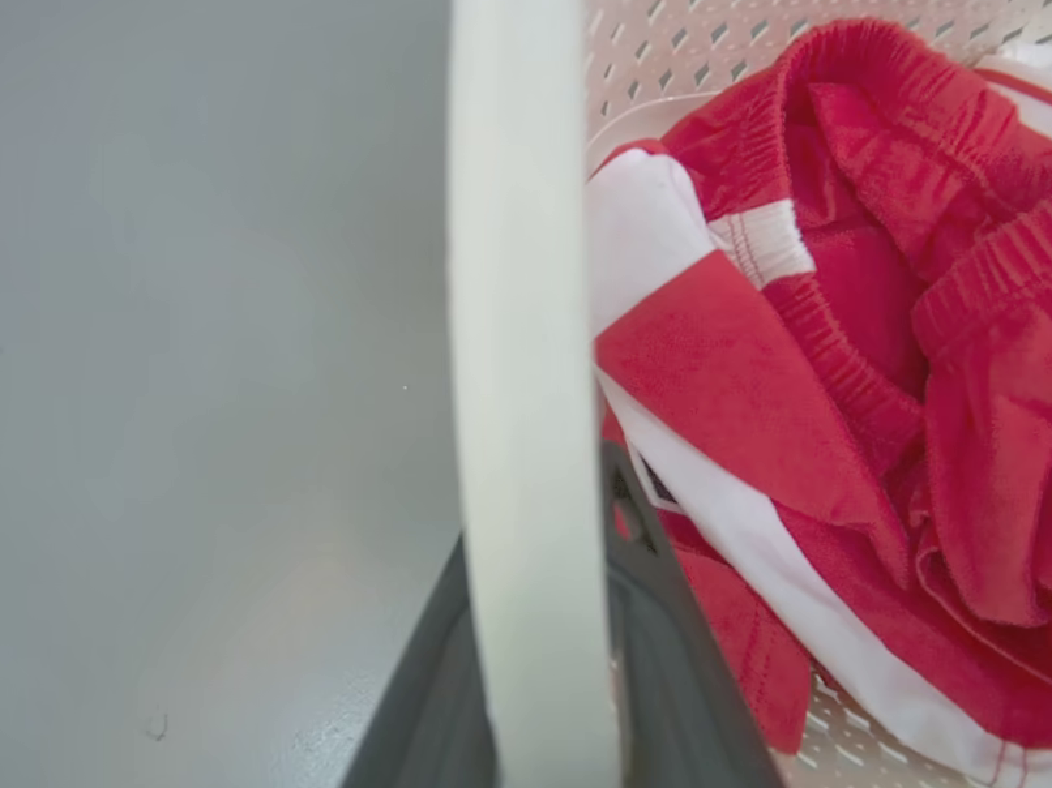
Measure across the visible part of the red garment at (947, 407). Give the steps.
Actual size ≈ 12.8 cm
Edge pixels: (854, 693), (1037, 134)
Size in pixels = √((1037 - 854)² + (693 - 134)²) = 588 px
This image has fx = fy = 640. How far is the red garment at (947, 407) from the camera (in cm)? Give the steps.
Depth = focal length × actual size / size in pixels = 640 × 12.8 / 588 = 13.9 cm
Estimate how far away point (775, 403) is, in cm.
13.2
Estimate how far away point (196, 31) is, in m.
0.196
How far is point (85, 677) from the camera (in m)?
0.197
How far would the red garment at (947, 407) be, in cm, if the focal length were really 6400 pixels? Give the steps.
Depth = focal length × actual size / size in pixels = 6400 × 12.8 / 588 = 139.3 cm
